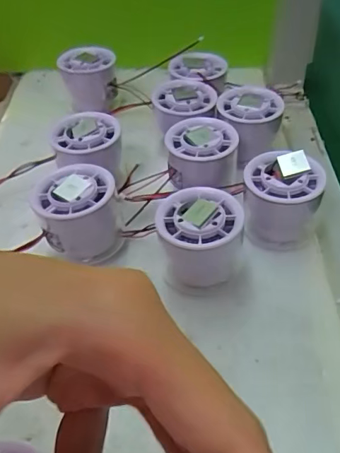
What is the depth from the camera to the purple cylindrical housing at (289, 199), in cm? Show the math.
Edge pixels: (283, 151), (283, 248)
Actual size parallel to the image plane ≈ 7.3 cm
Apparent size = 248 - 151 = 97 px
Focal length ≈ 460 px
Depth = focal length × actual size / apparent size = 460 × 7.3 / 97 = 34.6 cm
